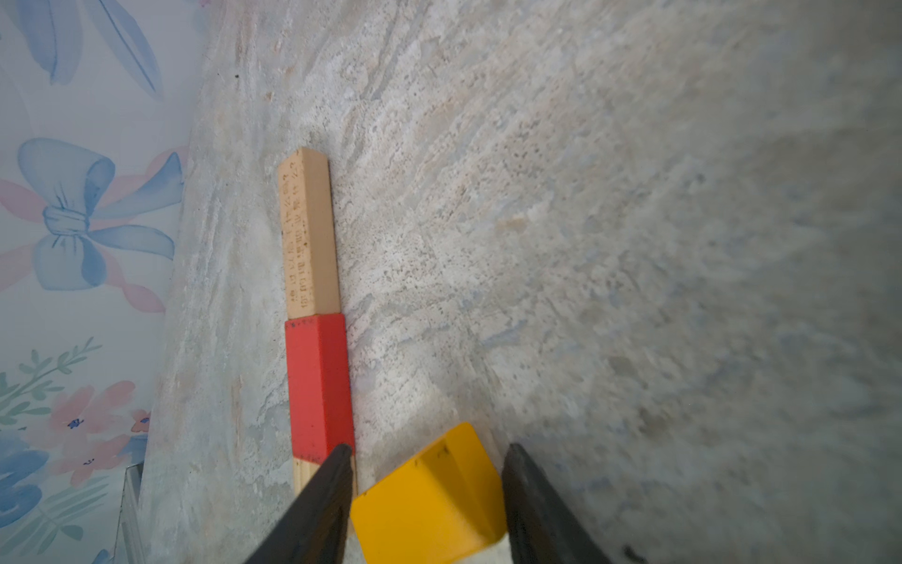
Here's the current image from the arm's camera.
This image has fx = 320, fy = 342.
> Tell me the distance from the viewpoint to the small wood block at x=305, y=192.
0.146 m
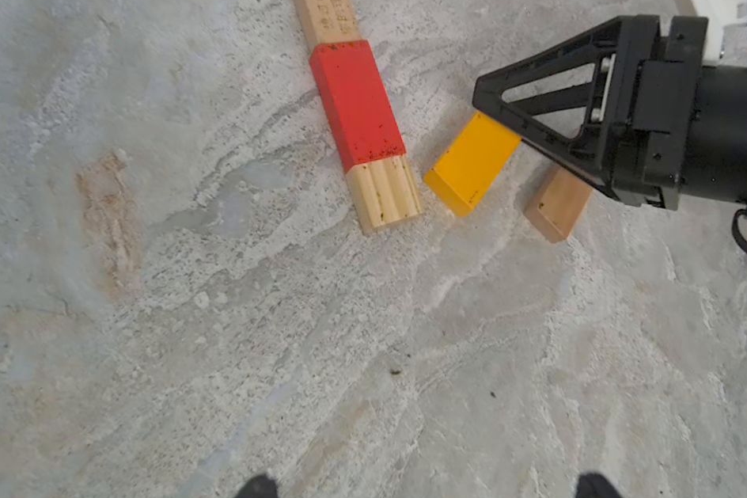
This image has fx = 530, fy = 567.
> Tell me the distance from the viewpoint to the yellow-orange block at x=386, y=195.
0.251 m
